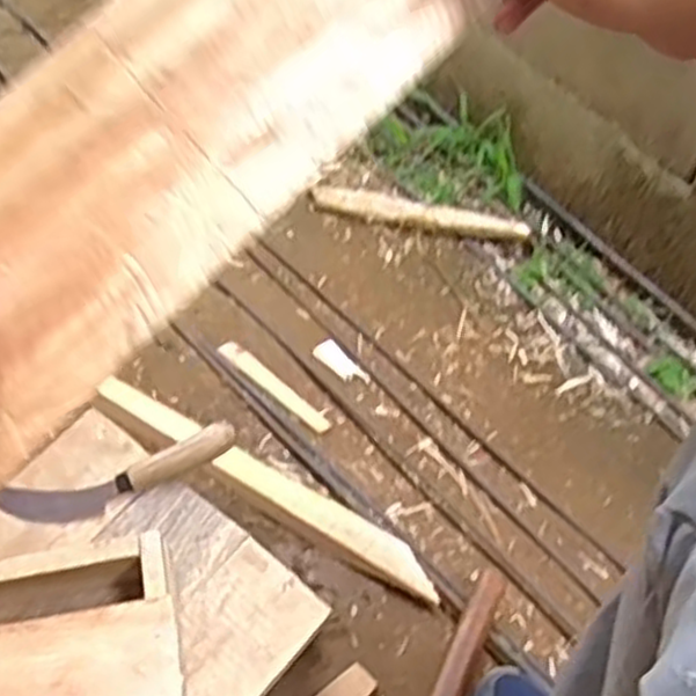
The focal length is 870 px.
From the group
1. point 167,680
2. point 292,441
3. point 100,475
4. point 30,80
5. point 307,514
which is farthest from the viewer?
point 292,441

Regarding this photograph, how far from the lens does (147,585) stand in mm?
599

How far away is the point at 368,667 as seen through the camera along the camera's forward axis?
74.1cm

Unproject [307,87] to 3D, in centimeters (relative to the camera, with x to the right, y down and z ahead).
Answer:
(-1.6, -10.1, 33.8)

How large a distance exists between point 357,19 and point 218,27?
2.18 inches

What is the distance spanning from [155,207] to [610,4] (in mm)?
182

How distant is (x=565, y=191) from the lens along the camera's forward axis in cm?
110.5

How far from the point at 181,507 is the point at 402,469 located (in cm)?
28.8

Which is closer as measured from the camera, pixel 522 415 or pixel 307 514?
pixel 307 514

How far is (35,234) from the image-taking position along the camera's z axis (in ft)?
1.02

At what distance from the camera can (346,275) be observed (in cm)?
110.6

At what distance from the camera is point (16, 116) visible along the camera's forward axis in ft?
1.00

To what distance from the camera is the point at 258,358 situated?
96.7cm

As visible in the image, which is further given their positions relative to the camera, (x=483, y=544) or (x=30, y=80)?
(x=483, y=544)

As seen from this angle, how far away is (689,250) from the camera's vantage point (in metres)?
0.98

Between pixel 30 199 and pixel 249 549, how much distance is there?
42.8 centimetres

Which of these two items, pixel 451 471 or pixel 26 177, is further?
pixel 451 471

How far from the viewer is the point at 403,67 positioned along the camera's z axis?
0.35 metres

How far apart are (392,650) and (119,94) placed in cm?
58.5

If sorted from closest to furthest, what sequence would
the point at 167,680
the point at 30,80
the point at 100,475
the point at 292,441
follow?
1. the point at 30,80
2. the point at 167,680
3. the point at 100,475
4. the point at 292,441

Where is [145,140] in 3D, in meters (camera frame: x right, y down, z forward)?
(-0.075, -0.076, 0.321)

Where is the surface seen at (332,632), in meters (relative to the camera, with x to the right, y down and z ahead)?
(-0.013, 0.250, 0.757)
